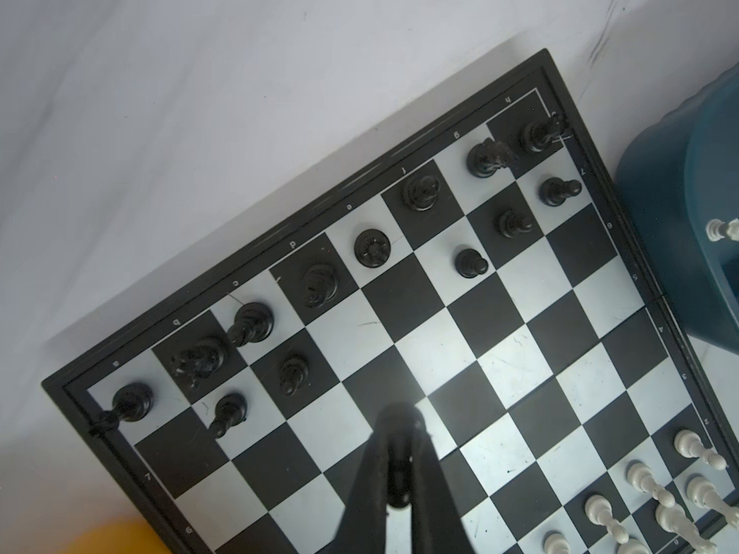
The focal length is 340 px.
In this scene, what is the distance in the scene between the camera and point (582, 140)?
18.4 cm

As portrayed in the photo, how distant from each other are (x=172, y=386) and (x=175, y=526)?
72 mm

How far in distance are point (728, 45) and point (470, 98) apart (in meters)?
0.197

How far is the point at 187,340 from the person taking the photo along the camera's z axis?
19.0cm

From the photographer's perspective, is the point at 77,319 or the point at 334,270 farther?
the point at 77,319

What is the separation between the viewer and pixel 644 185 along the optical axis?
17.4 centimetres

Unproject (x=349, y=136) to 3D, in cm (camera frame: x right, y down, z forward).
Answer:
(-1.1, -7.9, 20.1)

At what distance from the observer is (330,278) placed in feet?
0.600

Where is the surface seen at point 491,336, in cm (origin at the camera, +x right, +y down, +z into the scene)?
(7.3, 3.2, 19.6)

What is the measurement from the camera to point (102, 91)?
0.194 metres

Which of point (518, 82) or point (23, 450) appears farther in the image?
point (23, 450)

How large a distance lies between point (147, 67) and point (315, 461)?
0.225 meters

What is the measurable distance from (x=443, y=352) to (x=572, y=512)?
132 mm

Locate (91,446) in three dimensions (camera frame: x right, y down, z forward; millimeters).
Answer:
(-142, 81, 193)

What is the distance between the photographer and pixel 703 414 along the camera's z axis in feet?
0.686

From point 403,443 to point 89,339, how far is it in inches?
7.95

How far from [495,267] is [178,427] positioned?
19.2 cm

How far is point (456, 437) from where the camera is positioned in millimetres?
202

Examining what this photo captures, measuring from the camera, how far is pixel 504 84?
7.04 inches

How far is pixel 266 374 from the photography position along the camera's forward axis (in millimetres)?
193

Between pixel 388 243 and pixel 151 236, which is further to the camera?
pixel 151 236
